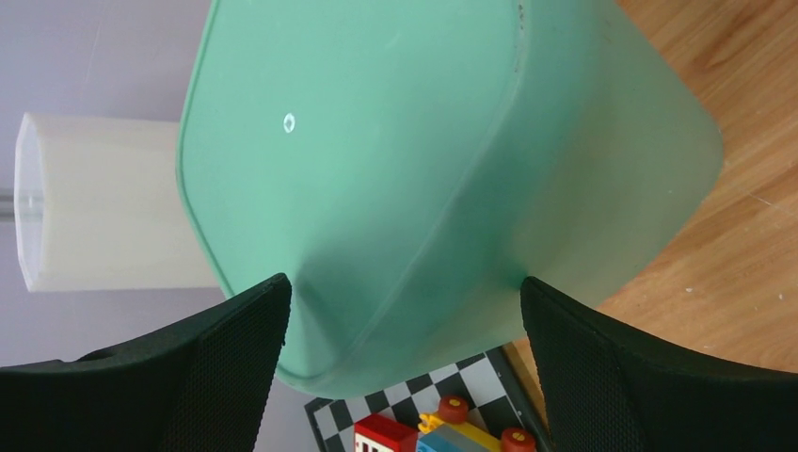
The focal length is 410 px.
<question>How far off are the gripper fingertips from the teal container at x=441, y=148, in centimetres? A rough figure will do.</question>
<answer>6 centimetres</answer>
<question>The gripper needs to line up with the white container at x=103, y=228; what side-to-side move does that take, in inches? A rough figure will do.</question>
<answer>Left: 10 inches</answer>
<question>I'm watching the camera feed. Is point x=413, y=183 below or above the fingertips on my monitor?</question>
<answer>Above</answer>
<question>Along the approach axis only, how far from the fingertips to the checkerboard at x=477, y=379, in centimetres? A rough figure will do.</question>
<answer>6 centimetres</answer>
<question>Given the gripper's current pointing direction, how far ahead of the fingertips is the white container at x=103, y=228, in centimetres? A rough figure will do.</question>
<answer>13 centimetres</answer>
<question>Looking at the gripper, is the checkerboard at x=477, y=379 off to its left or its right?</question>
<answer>Right</answer>
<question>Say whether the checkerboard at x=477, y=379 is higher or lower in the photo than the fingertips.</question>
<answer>Lower</answer>
